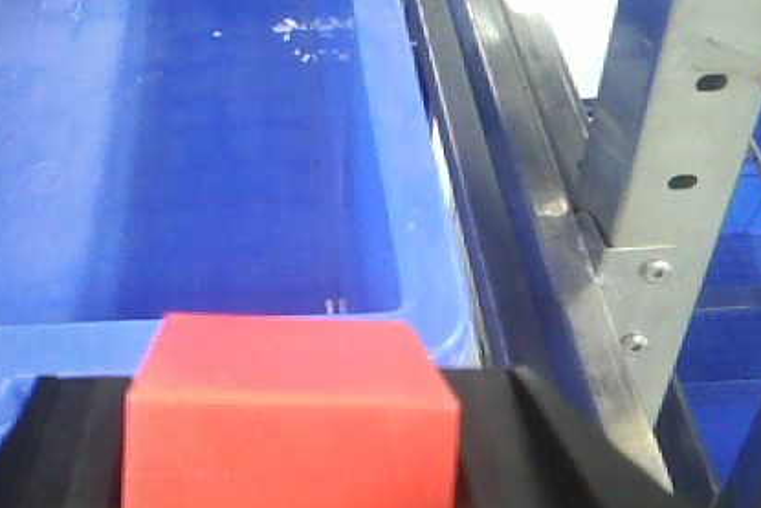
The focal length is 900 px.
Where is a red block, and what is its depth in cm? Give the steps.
Position in the image: (290, 475)
Edges: (123, 486), (453, 486)
Size in the image = 453 − 123 = 330 px
Actual size ≈ 3.2 cm
Depth = focal length × actual size / size in the image = 900 × 3.2 / 330 = 8.7 cm
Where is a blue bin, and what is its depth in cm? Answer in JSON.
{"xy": [54, 72], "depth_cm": 58.0}
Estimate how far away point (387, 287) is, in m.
0.274
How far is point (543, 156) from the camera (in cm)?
49.3
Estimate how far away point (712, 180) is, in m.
0.398
